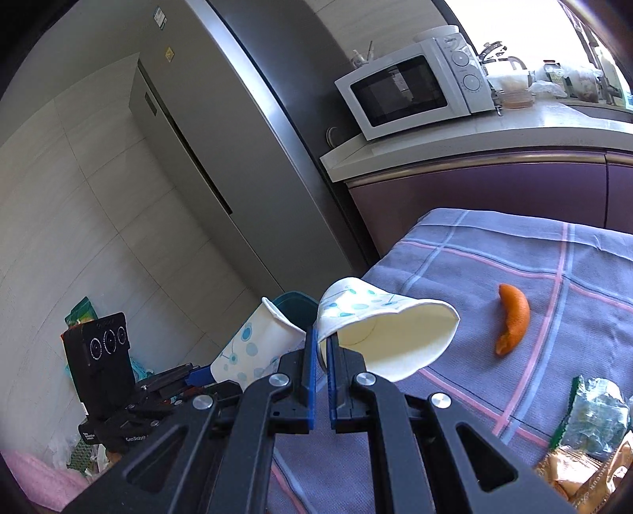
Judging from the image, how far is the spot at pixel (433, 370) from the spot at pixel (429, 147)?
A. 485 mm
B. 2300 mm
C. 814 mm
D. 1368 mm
A
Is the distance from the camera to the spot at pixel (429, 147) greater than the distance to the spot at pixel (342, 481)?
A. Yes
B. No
A
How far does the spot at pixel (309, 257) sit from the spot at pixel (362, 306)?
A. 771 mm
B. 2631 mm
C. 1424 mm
A
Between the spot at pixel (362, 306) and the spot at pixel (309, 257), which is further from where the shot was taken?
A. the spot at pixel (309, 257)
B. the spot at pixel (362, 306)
A
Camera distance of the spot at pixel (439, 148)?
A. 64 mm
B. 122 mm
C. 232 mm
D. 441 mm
D
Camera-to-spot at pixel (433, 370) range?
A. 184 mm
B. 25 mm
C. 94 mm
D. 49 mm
A
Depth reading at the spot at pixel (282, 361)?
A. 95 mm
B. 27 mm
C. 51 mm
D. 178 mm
A
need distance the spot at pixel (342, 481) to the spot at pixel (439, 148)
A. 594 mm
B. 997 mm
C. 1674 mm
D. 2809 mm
A
